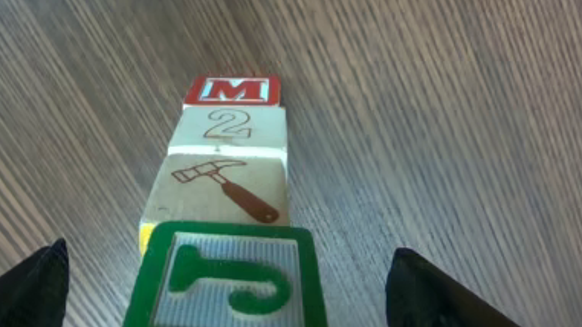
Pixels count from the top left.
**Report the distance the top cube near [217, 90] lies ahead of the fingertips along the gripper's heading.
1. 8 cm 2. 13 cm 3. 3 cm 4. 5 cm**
1

